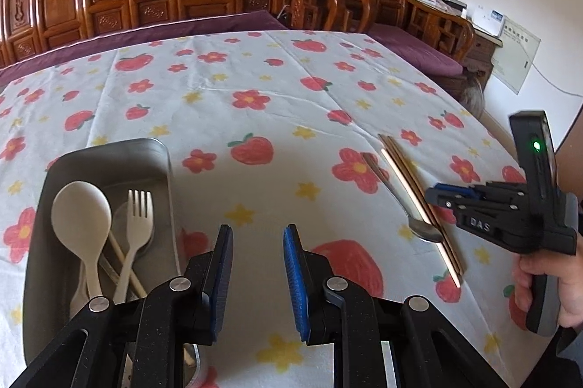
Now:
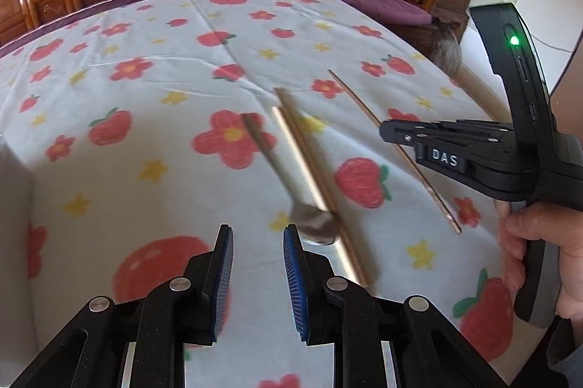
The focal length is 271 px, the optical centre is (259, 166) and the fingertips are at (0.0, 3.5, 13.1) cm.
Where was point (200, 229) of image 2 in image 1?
[355, 235]
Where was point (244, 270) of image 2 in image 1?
[389, 261]
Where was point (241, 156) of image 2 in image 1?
[369, 184]
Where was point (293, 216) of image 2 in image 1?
[412, 226]
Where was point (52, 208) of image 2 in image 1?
[209, 215]
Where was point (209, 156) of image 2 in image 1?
[348, 183]
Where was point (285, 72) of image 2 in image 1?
[380, 122]
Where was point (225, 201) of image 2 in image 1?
[367, 216]
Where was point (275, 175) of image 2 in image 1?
[394, 198]
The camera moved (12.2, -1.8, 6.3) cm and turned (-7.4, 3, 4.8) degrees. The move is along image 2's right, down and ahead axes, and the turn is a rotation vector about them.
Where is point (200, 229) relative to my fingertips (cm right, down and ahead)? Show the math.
Match in image 1: (355, 235)
Lens distortion: too large to triangulate
Depth ~ 18.2 cm
Right of the camera ~ -4.1 cm
Down from the camera ~ 4.5 cm
From the fingertips = (right, down, depth) - fingertips = (-4.1, 4.5, 18.2) - (0.0, 3.5, 13.1) = (-4.1, 1.0, 5.1) cm
Would the fingertips close on that exact spot? no
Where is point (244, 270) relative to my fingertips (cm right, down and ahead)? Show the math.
Match in image 1: (389, 261)
Lens distortion: too large to triangulate
Depth ~ 16.6 cm
Right of the camera ~ -1.0 cm
Down from the camera ~ 6.8 cm
From the fingertips = (right, down, depth) - fingertips = (-1.0, 6.8, 16.6) - (0.0, 3.5, 13.1) = (-1.0, 3.3, 3.5) cm
Would the fingertips close on that exact spot? no
